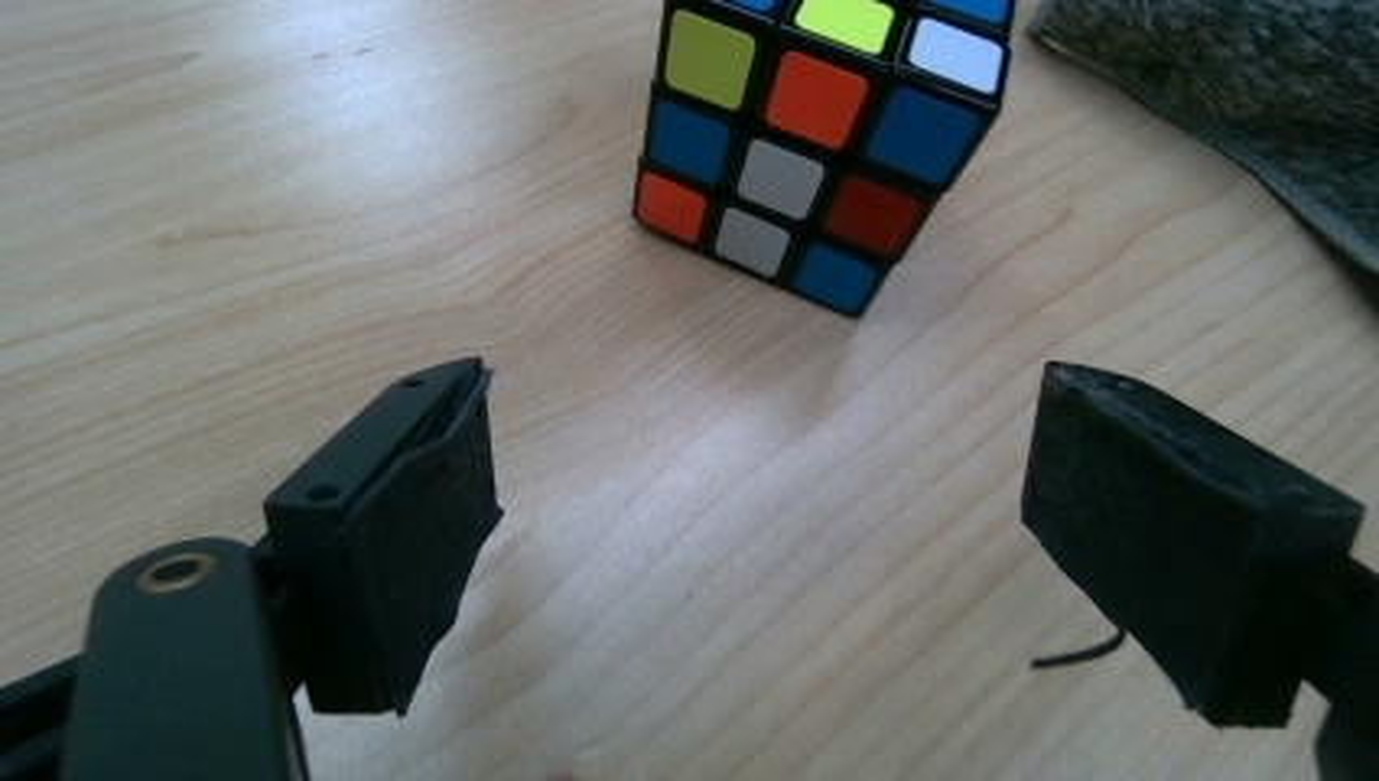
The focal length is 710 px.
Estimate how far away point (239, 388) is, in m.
0.131
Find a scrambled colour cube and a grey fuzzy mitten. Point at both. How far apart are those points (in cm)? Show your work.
Scrambled colour cube: pixel (824, 138), depth ~ 12.1 cm
Grey fuzzy mitten: pixel (1237, 99), depth ~ 18.7 cm
Difference across the image ~ 12.8 cm
Depth difference = 18.7 - 12.1 = 6.6 cm
Distance = sqrt(difference across the image**2 + depth difference**2) = sqrt(12.8**2 + 6.6**2) = 14.4 cm
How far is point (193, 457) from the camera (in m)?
0.123
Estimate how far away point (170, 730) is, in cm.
4.8
